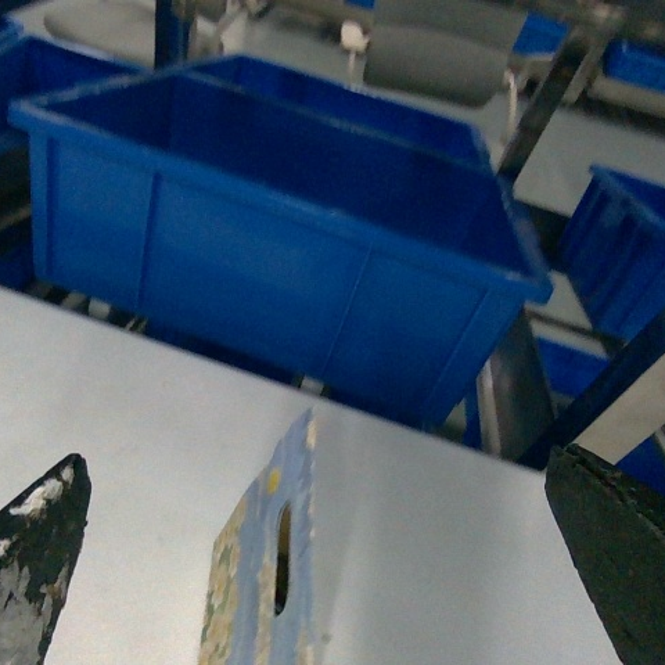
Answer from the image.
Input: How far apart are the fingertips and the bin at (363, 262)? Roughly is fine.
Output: 14 in
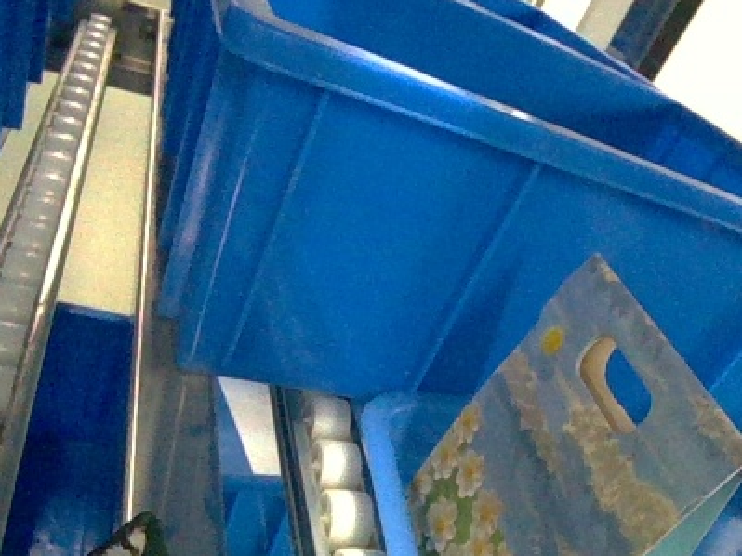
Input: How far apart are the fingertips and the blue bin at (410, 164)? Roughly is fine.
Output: 10 in
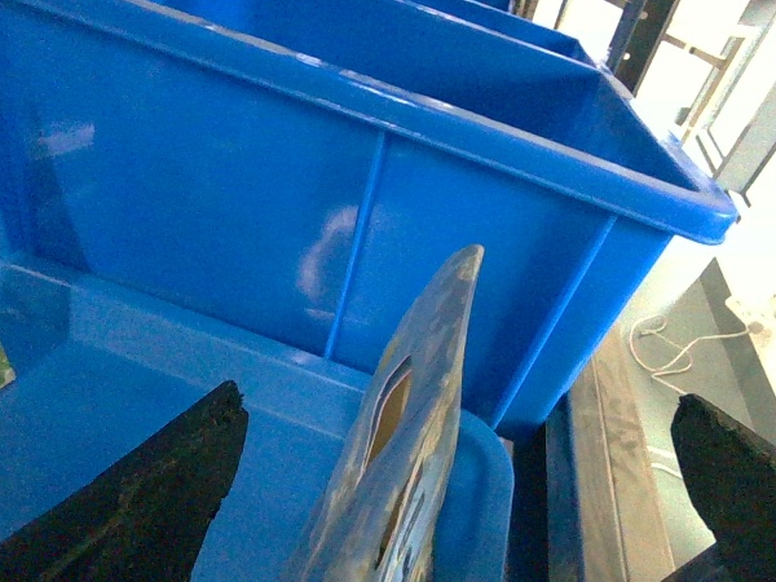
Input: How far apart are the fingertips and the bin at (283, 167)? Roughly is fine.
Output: 6 in
